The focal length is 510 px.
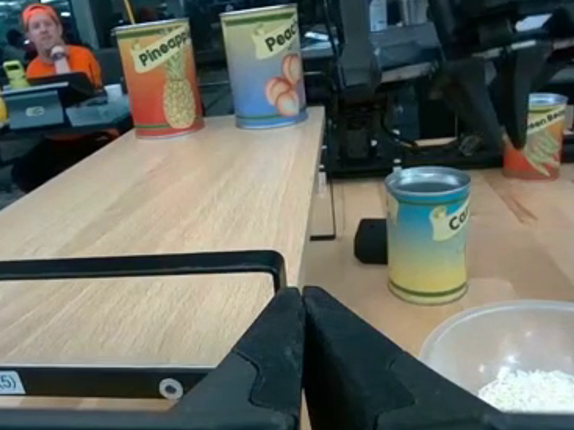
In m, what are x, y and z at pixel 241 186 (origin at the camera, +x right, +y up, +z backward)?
(-0.028, 0.017, -0.303)

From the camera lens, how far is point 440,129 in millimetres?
1133

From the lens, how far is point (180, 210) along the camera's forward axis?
275mm

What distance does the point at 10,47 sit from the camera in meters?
3.260

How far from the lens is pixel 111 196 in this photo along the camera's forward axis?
1.020 feet

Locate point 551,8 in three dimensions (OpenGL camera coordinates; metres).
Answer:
(0.201, 0.158, -0.401)

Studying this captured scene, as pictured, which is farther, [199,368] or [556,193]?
[556,193]

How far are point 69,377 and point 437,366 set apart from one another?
216 millimetres

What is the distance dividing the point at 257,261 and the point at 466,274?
1.159ft

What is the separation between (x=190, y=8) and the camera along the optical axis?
332.9 cm

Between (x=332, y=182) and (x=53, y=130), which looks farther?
(x=53, y=130)

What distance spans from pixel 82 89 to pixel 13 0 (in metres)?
1.708

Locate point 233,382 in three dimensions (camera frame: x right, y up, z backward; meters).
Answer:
(-0.007, -0.021, -0.065)

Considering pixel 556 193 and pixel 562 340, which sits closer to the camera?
pixel 562 340

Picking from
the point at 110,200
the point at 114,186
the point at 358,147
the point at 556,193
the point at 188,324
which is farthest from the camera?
the point at 358,147

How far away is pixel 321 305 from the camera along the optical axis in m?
0.095

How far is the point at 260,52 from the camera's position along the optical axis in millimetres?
424

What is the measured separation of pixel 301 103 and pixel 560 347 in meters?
0.274

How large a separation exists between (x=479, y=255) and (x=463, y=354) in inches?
8.15

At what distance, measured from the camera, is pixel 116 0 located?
10.696ft

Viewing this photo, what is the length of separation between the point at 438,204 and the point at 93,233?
0.856ft

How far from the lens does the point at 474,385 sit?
1.048 ft

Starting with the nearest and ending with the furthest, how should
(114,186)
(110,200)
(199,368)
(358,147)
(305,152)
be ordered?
1. (199,368)
2. (110,200)
3. (114,186)
4. (305,152)
5. (358,147)
